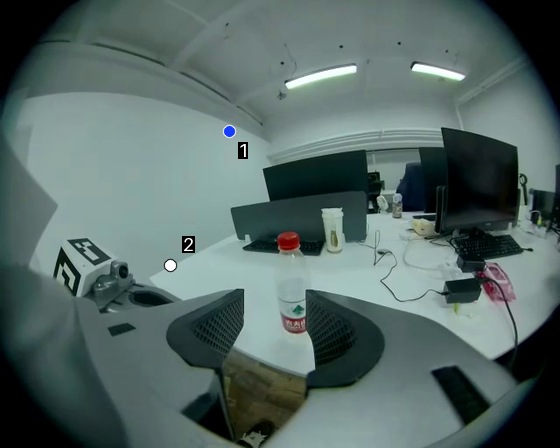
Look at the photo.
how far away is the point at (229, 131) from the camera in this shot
It's about 2022 mm away.

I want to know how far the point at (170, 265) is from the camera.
Maybe 1124 mm.

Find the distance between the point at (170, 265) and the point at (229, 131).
Close to 2299 mm.

